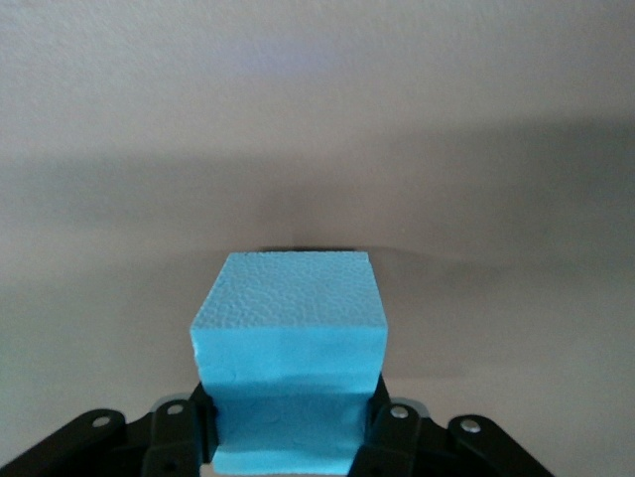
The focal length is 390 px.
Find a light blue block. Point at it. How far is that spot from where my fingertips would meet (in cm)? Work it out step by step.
Where the fingertips would meet: at (296, 388), depth: about 16.4 cm
Light blue block: at (290, 328), depth: about 11.2 cm
Ahead = object depth - fingertip depth = 11.2 - 16.4 = -5.2 cm
Right of the fingertips: about 0.2 cm
Down from the fingertips: about -3.7 cm
Distance = sqrt(ahead^2 + right^2 + down^2) = sqrt((-5.2)^2 + 0.2^2 + (-3.7)^2) = 6.4 cm
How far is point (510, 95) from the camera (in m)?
0.14
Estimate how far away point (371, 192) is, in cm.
16.3
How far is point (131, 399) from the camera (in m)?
0.22
